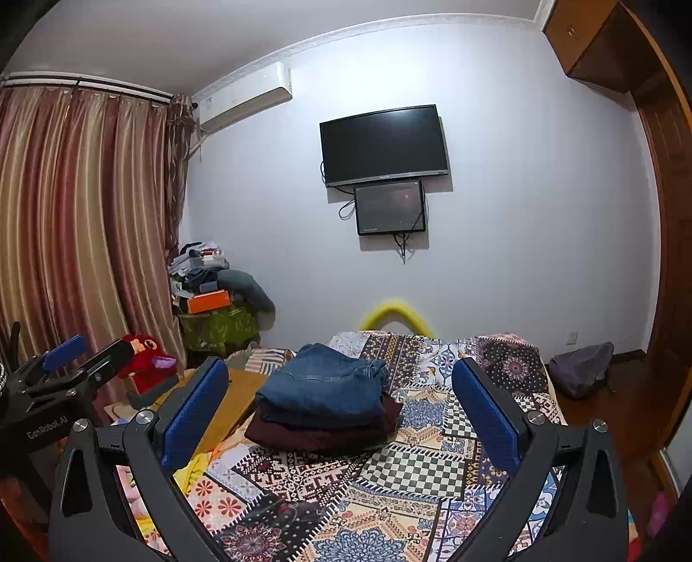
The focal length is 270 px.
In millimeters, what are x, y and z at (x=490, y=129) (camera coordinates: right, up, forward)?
(863, 911, 1161)

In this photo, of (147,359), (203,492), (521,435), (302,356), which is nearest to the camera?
(521,435)

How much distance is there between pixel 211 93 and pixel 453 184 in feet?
6.576

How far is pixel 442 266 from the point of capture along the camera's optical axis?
1.457m

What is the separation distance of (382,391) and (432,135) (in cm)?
135.5

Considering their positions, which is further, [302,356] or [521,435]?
[302,356]

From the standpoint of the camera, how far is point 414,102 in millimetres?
1260

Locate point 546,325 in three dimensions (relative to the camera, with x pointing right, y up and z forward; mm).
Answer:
(1292, -230, 1296)

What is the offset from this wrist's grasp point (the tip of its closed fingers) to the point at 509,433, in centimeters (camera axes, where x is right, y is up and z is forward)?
(5.6, -1.2, -6.2)

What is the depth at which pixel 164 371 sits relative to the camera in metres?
1.012

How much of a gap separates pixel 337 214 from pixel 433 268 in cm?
65.5

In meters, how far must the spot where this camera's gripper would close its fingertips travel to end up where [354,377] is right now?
0.425

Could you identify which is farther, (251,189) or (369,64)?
(251,189)

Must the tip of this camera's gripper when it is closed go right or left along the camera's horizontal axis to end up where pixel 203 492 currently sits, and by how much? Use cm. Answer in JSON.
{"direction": "left", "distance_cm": 25.4}

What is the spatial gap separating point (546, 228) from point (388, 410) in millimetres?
1446

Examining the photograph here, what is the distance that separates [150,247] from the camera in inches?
59.12

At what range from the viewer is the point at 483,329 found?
4.757ft

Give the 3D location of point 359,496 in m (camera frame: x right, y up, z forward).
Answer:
(0.033, -0.358, 0.357)

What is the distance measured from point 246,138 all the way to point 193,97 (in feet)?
2.699

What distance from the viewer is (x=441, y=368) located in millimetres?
710

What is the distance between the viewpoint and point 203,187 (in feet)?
6.170

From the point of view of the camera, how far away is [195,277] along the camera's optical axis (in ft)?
5.059

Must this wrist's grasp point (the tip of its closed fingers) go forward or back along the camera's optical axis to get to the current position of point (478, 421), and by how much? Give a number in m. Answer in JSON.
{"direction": "back", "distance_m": 0.039}

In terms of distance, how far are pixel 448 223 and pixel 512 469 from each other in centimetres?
150.2

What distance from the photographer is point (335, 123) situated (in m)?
1.389

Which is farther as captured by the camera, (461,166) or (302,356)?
(461,166)

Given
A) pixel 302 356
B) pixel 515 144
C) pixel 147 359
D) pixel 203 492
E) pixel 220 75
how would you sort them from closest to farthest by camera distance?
pixel 203 492
pixel 302 356
pixel 147 359
pixel 515 144
pixel 220 75
